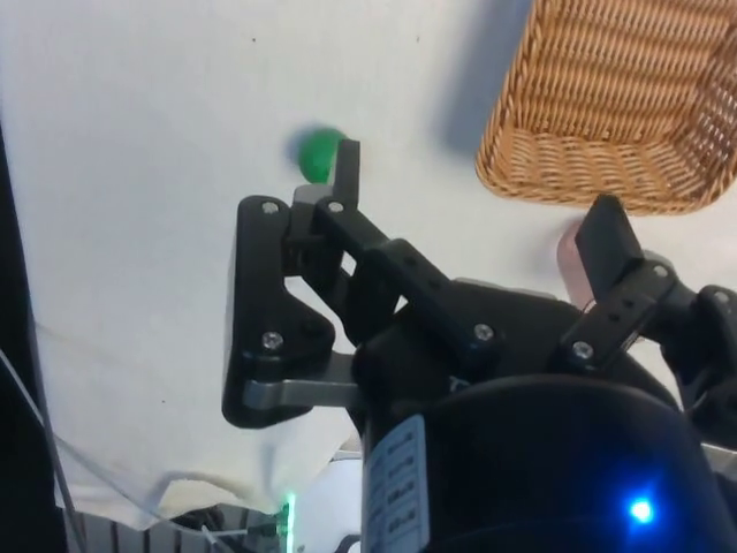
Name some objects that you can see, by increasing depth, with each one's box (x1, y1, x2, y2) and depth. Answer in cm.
green ball: [298, 129, 345, 184]; 51.1 cm
brown wicker basket: [477, 0, 737, 214]; 51.3 cm
pink object: [557, 221, 594, 311]; 57.8 cm

